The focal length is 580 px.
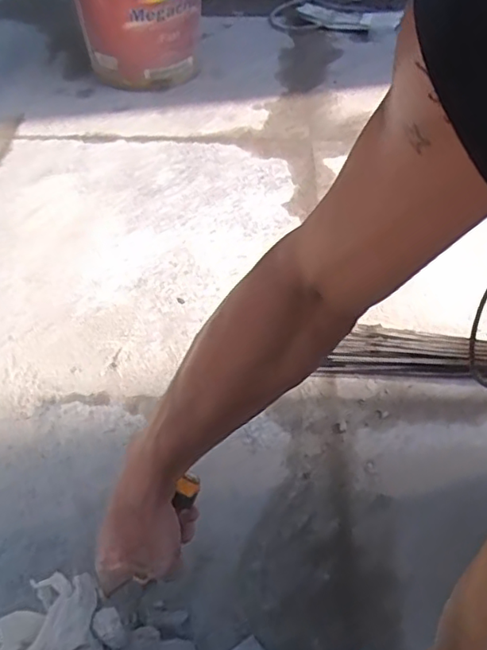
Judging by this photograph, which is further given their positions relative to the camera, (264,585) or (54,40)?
(54,40)

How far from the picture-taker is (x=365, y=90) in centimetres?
118.1

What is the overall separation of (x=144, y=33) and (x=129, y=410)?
777 mm

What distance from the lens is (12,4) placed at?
5.006 ft

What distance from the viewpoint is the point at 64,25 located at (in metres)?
1.385

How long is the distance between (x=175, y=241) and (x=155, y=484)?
1.762 feet

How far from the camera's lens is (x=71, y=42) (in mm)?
1334

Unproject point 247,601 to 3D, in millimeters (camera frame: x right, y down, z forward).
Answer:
(4, 269, 586)

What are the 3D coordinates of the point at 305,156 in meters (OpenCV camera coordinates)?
(0.117, -0.319, 1.067)

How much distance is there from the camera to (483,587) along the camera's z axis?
35.3cm

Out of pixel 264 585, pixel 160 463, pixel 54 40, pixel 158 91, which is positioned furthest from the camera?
pixel 54 40

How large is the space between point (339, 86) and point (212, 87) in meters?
0.276

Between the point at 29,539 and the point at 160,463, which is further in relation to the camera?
the point at 29,539

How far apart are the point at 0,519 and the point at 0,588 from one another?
71 millimetres

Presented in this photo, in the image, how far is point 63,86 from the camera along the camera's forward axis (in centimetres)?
123.6

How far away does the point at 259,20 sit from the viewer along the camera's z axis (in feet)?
4.513

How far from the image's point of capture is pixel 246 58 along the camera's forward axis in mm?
1247

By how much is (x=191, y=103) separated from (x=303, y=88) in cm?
24.5

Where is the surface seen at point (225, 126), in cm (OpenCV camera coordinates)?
(-3.6, -39.4, 111.9)

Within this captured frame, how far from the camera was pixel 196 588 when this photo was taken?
593 mm

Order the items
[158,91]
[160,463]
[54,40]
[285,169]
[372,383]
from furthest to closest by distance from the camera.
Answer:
[54,40], [158,91], [285,169], [372,383], [160,463]

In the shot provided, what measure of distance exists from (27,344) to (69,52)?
2.799 ft

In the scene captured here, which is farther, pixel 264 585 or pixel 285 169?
pixel 285 169
